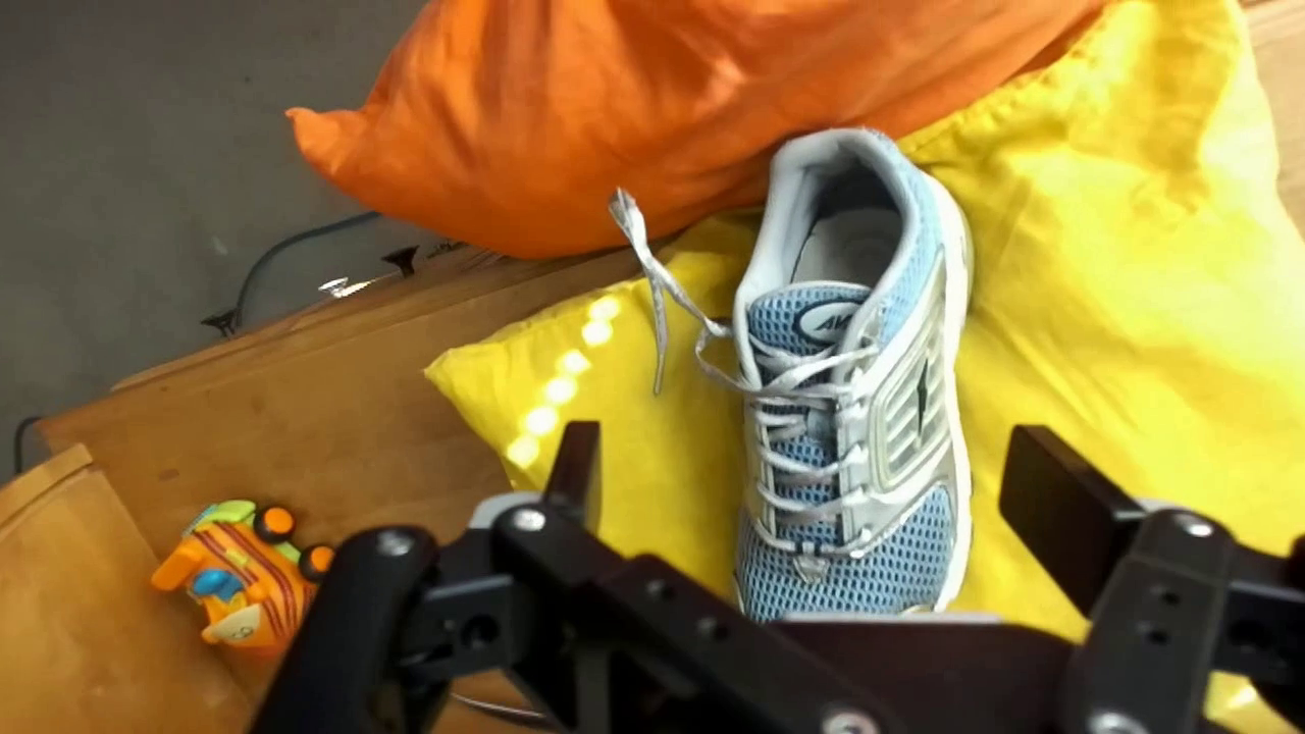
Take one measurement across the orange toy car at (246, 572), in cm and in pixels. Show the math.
Real size ≈ 10.2 cm
Opposite edges: (202, 634), (290, 513)
Size in the image = sqrt((290 - 202)^2 + (634 - 513)^2) = 150 px
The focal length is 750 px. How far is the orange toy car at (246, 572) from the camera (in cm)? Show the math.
Distance from the camera = focal length * real size / size in the image = 750 * 10.2 / 150 = 51.0 cm
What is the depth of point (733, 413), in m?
0.361
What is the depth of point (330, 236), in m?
1.324
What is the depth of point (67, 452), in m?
0.552
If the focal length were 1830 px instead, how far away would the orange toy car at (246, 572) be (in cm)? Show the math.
Distance from the camera = focal length * real size / size in the image = 1830 * 10.2 / 150 = 124.4 cm
